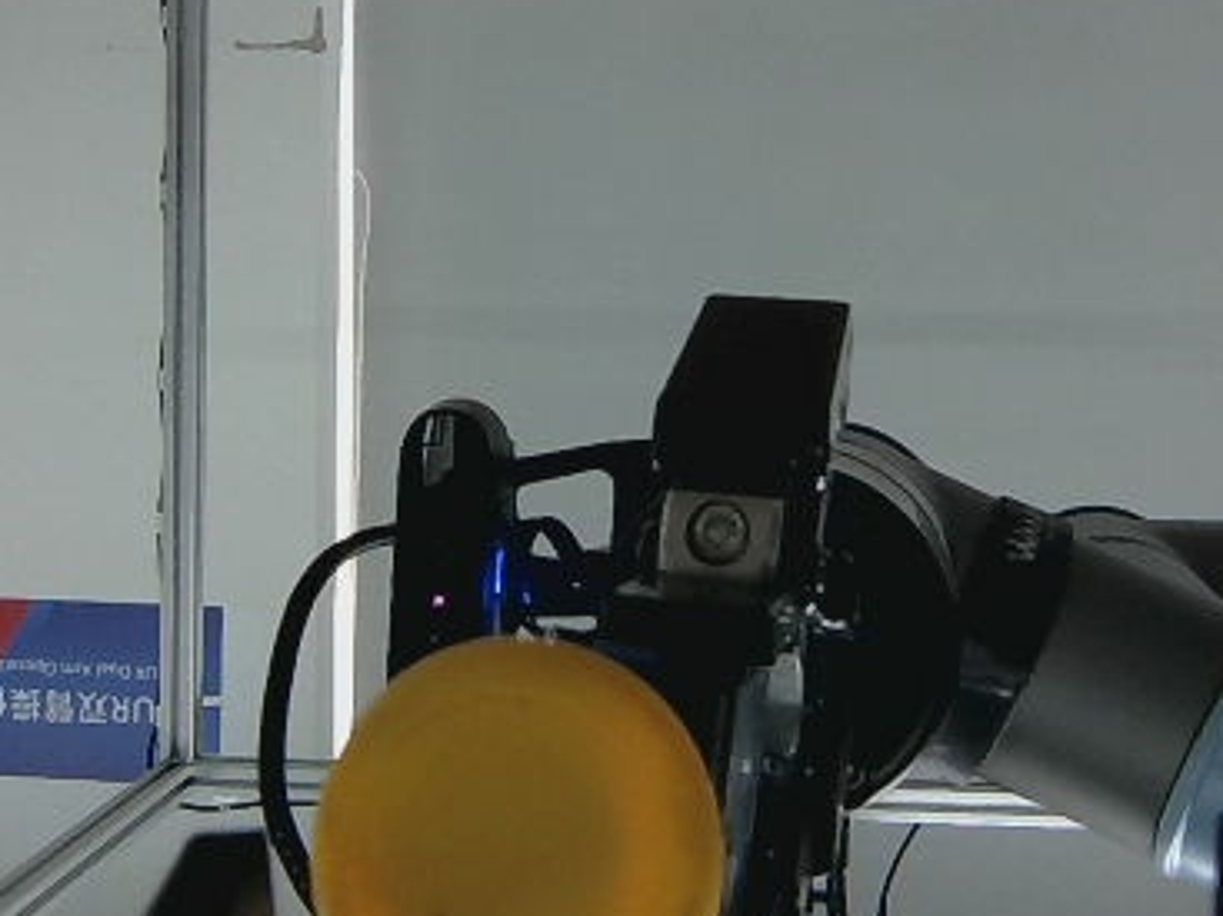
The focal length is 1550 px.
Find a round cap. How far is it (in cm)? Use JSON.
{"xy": [521, 847], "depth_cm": 17.6}
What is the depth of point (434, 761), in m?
0.180
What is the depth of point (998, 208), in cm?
251.8
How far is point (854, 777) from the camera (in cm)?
31.1
